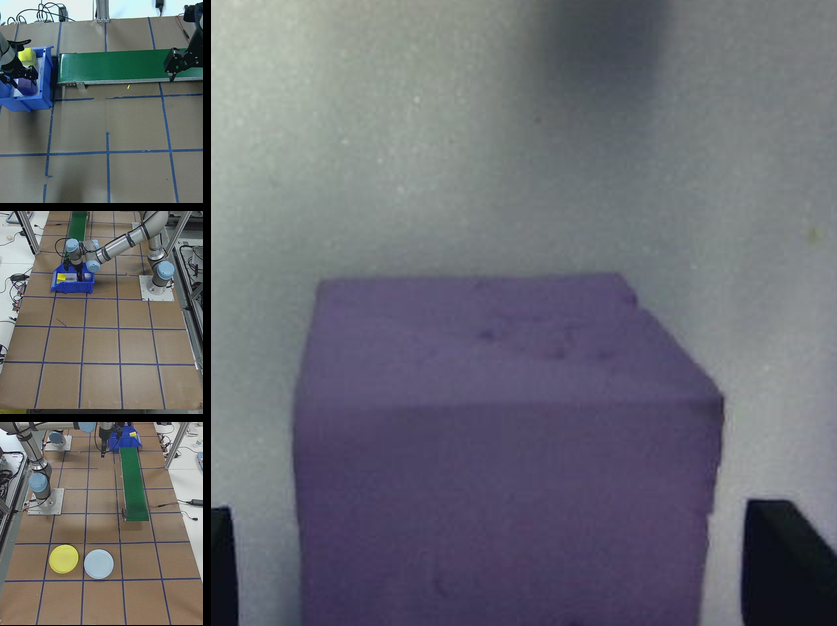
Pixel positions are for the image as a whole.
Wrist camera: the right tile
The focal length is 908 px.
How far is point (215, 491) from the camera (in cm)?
18.2
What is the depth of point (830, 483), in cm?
18.7
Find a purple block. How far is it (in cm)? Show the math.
Position in the image: (502, 474)
Endpoints: (295, 476), (716, 476)
Apparent span = 716 − 295 = 421 px
True span ≈ 5.7 cm
Depth = focal length × true span ÷ apparent span = 908 × 5.7 ÷ 421 = 12.3 cm
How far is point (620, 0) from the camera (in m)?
0.165
